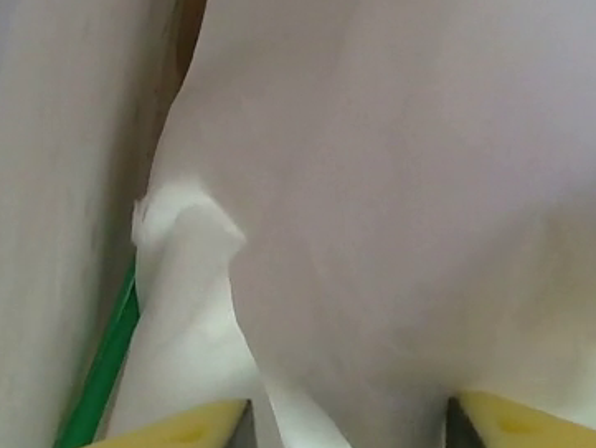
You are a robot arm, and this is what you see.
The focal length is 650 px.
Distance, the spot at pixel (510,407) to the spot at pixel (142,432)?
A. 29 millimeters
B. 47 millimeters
B
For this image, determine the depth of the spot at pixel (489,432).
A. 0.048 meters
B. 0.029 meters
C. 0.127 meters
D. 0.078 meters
D
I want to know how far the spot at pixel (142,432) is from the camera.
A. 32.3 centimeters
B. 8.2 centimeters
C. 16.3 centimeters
B
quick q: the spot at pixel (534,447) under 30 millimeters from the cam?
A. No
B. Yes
A
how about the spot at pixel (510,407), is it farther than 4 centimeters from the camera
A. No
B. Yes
B
